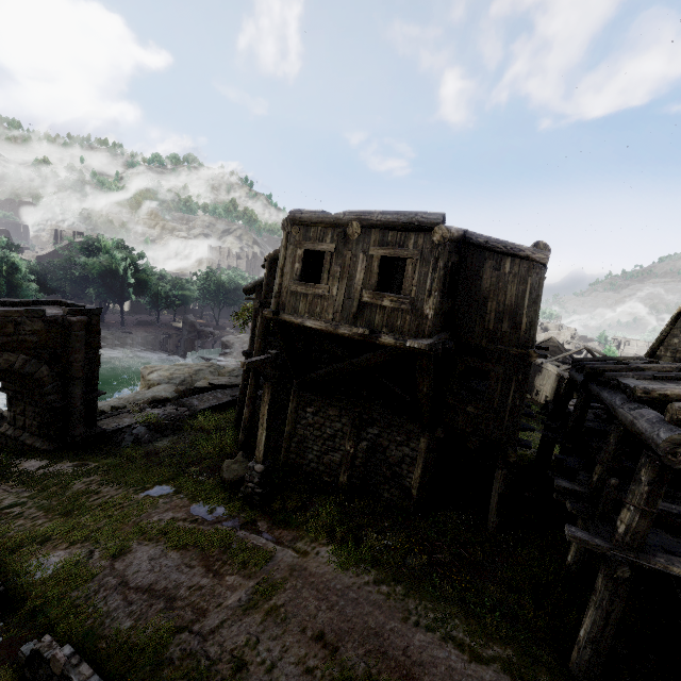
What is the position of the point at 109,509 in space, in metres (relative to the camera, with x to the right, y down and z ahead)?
(-6.43, 4.69, 9.46)

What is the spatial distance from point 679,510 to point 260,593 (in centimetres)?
929

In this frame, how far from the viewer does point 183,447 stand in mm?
14812

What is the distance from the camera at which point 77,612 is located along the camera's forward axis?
6.46 meters

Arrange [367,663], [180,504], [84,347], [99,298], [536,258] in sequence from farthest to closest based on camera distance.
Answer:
[99,298], [84,347], [180,504], [536,258], [367,663]

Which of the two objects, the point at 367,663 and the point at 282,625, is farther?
the point at 282,625

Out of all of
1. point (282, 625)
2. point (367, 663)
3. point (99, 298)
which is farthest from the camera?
point (99, 298)

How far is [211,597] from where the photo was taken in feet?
22.9

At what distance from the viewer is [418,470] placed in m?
10.6

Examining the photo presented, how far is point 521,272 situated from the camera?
368 inches

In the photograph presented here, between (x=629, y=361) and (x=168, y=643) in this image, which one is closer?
(x=168, y=643)

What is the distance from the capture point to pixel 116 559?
773 centimetres

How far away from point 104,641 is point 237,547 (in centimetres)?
294

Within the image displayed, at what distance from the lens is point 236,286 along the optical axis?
6856cm

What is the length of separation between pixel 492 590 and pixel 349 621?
11.6ft

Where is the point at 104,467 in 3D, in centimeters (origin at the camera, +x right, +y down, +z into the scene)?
(-833, 450, 1204)

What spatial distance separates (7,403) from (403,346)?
16.5 meters

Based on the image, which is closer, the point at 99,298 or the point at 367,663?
the point at 367,663

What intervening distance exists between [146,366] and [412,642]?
29159 mm

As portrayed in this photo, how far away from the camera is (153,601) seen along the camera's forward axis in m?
6.75

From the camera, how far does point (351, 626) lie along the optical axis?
6.62 meters

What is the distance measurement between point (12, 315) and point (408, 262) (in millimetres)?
13335

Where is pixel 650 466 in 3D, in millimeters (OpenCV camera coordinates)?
(5394, 2193, 5922)
